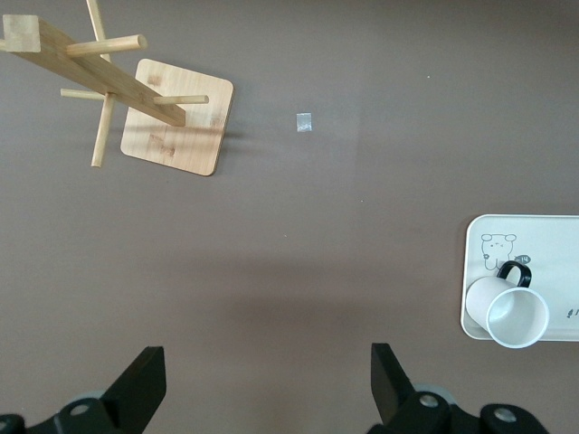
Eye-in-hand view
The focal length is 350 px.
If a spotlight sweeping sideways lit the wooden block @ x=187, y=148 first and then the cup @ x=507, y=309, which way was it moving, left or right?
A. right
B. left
A.
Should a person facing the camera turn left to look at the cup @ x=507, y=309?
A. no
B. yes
B.
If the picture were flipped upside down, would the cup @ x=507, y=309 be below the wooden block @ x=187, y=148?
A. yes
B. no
B.
